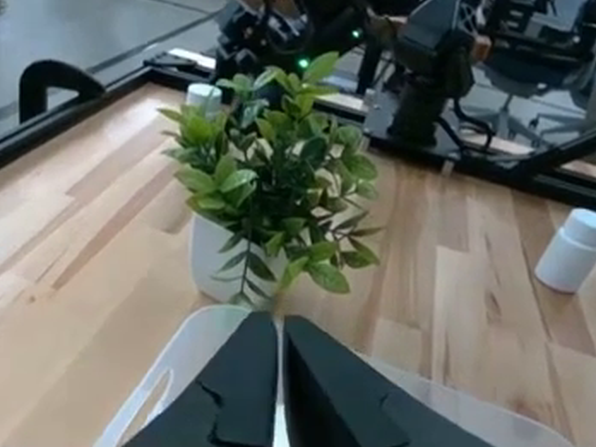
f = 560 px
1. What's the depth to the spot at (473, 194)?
Looks like 26.9in.
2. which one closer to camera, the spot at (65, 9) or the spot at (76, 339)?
I'd say the spot at (76, 339).
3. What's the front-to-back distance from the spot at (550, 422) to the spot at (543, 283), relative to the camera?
6.2in, approximately.
